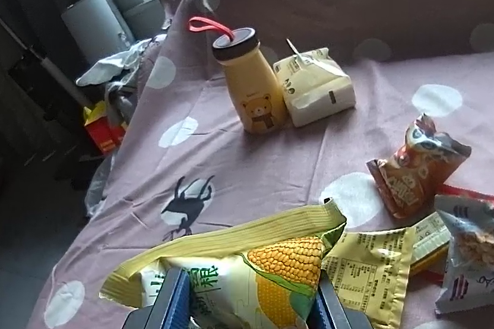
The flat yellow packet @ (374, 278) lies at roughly 25 cm from the camera.
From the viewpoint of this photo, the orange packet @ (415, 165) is 30 cm away.
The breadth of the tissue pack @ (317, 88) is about 8 cm.
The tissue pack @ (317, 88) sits 44 cm from the camera.
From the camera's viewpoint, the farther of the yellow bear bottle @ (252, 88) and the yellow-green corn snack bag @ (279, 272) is the yellow bear bottle.
